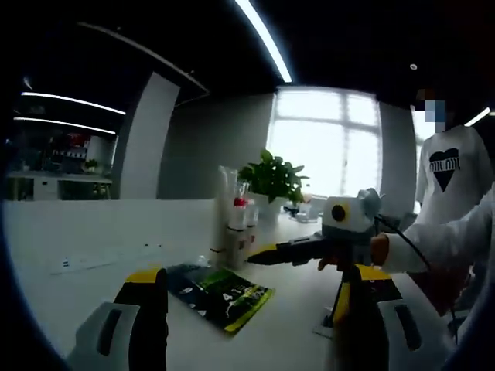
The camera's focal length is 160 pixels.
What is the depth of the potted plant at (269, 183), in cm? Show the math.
Actual span ~ 29.1 cm
Opposite edges: (251, 195), (297, 166)
Span in pixels = sqrt((297 - 251)**2 + (195 - 166)**2) = 54 px
Distance from the camera = focal length * actual span / span in pixels = 160 * 29.1 / 54 = 86.2 cm
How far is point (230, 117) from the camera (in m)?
2.60
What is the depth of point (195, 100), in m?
2.91
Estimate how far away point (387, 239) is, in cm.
21.2
